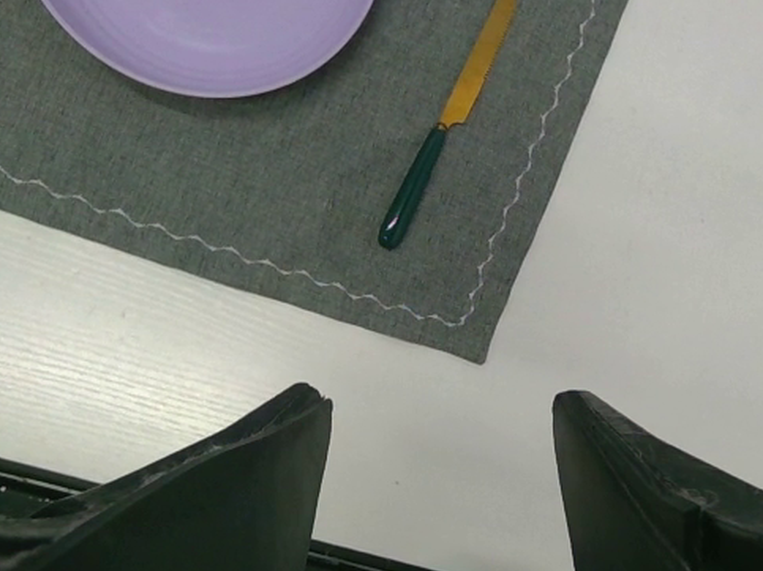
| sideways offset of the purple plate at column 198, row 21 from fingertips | 14.6 cm left. |
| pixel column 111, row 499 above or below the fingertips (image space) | Below. |
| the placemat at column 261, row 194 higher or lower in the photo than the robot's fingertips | Higher. |
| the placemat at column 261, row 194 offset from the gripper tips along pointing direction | 22.1 cm. |
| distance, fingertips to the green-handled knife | 29.9 cm. |
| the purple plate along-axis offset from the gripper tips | 28.6 cm. |
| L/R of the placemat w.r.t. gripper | Left. |
